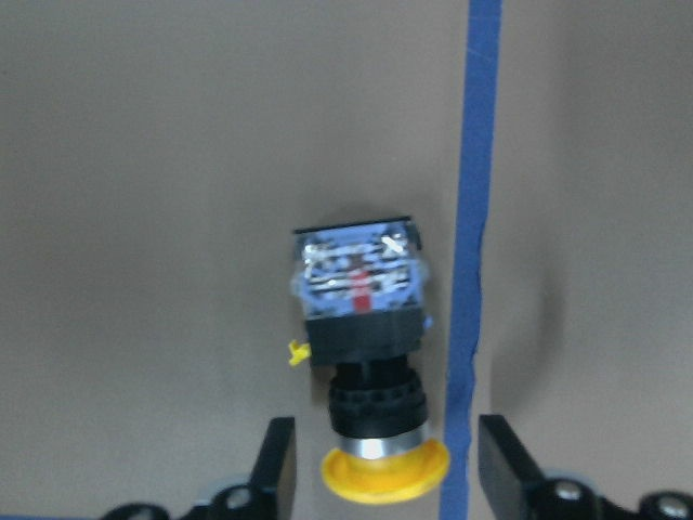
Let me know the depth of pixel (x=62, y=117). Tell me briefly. In this image, the depth of pixel (x=62, y=117) is roughly 15.8 centimetres.
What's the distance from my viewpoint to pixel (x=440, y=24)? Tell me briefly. The camera is separated from pixel (x=440, y=24) by 15.1 centimetres.
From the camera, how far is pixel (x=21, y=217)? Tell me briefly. In this image, the depth of pixel (x=21, y=217) is roughly 16.3 centimetres.
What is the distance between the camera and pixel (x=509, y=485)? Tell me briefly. Pixel (x=509, y=485) has a depth from the camera of 12.7 centimetres.
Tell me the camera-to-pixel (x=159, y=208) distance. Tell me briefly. The distance from the camera to pixel (x=159, y=208) is 16.2 centimetres.
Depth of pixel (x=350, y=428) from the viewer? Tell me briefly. In camera coordinates, pixel (x=350, y=428) has a depth of 14.3 centimetres.
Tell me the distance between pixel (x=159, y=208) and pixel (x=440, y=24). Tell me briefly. The distance from pixel (x=159, y=208) to pixel (x=440, y=24) is 10.4 centimetres.
